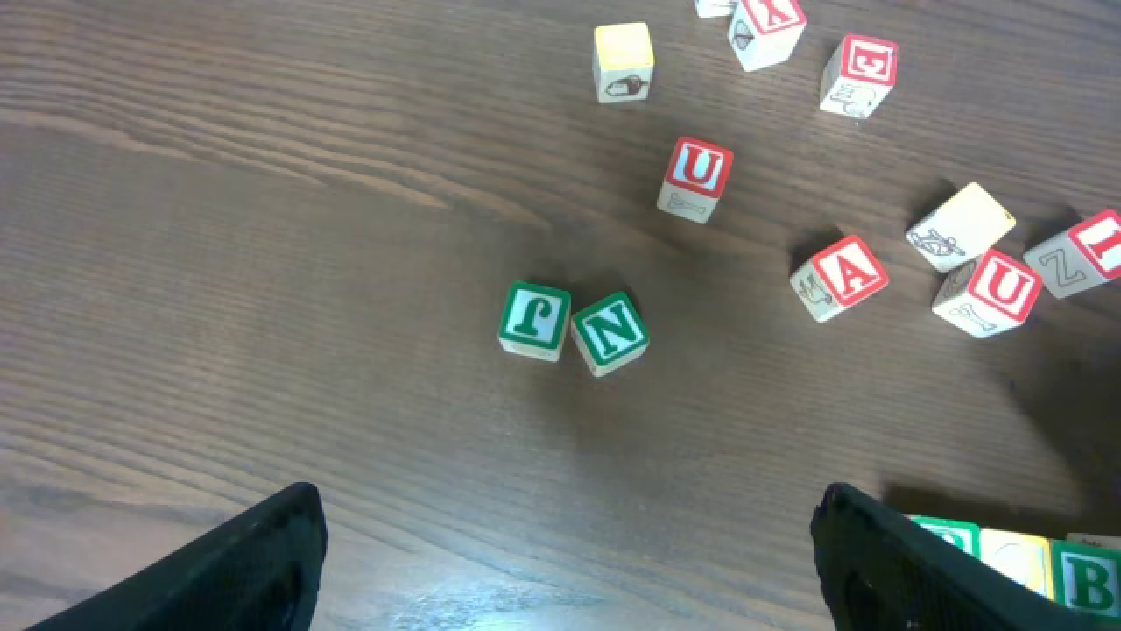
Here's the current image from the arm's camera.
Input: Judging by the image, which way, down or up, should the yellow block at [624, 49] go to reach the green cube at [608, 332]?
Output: Down.
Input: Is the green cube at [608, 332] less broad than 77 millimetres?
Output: Yep.
